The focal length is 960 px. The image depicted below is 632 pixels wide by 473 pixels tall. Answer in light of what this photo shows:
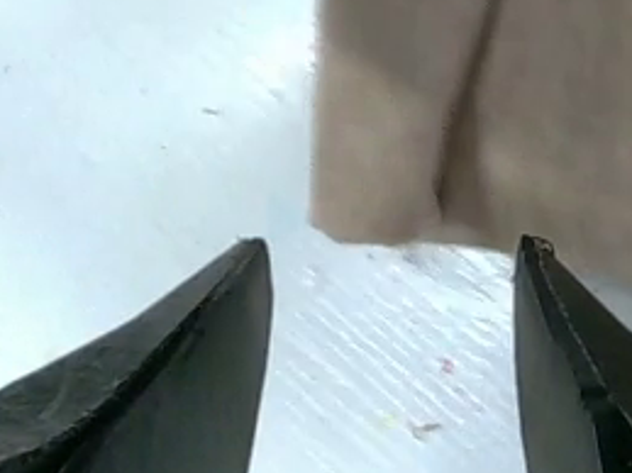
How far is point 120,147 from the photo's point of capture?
0.242 meters

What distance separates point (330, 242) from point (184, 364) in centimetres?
11.1

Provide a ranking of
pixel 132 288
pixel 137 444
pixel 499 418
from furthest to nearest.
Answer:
pixel 132 288 → pixel 499 418 → pixel 137 444

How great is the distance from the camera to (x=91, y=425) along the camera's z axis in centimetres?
8.4

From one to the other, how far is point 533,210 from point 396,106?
0.032 meters

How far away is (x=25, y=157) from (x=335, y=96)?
0.362 feet

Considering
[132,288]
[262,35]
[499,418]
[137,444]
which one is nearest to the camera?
[137,444]

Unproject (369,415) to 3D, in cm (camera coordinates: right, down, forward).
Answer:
(1.2, 3.8, 21.1)

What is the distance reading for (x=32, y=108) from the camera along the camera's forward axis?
0.842 feet

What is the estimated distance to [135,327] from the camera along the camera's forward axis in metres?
0.112

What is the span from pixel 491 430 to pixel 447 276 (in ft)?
0.106

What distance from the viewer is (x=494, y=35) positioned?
17.3 centimetres

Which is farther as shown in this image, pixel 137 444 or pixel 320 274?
pixel 320 274

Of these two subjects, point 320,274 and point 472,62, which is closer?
point 472,62

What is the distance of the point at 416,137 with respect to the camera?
17.9 centimetres

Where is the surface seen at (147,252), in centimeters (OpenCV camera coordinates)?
(-4.0, 0.3, 24.1)

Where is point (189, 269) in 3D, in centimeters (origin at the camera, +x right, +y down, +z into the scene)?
(-3.0, 0.7, 23.4)

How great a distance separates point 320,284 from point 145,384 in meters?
0.121

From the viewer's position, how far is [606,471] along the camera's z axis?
2.85 inches

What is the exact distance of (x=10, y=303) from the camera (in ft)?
0.883

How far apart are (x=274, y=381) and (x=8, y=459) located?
0.152 meters

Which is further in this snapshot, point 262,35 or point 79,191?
point 79,191

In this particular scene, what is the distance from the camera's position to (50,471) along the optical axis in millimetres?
72
